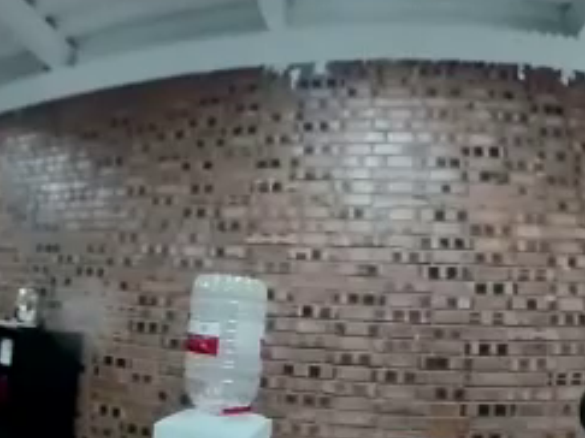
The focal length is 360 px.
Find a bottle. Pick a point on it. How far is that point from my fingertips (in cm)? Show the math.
Where the fingertips would meet: at (297, 435), depth ≈ 11.0 cm
Bottle: at (225, 330), depth ≈ 108.0 cm
Ahead = object depth - fingertip depth = 108.0 - 11.0 = 97.0 cm
Right of the fingertips ≈ -15.1 cm
Down from the fingertips ≈ 13.5 cm
Total distance = √(ahead² + right² + down²) = √(97.0² + (-15.1)² + 13.5²) = 99.1 cm
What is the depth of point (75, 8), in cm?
180.9
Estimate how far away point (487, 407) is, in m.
1.296
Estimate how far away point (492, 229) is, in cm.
140.9
